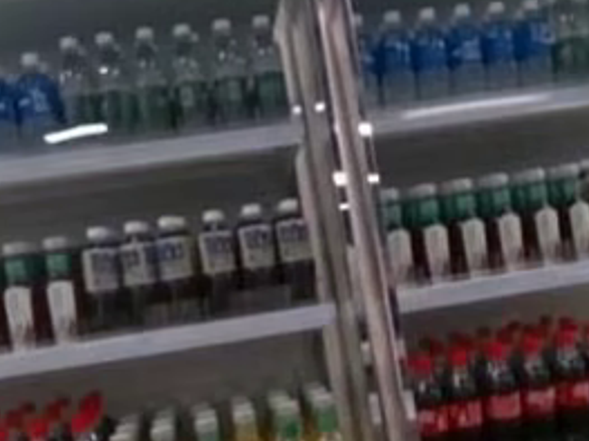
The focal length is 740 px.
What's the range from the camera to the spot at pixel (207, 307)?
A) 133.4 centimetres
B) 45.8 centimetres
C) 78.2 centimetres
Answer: A)
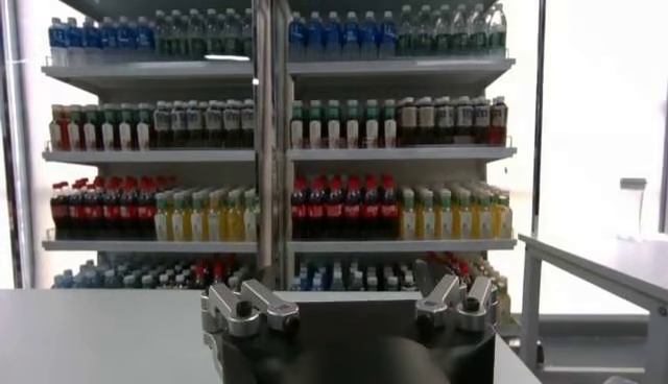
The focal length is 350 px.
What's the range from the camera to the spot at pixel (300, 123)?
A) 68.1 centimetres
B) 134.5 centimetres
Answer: B)
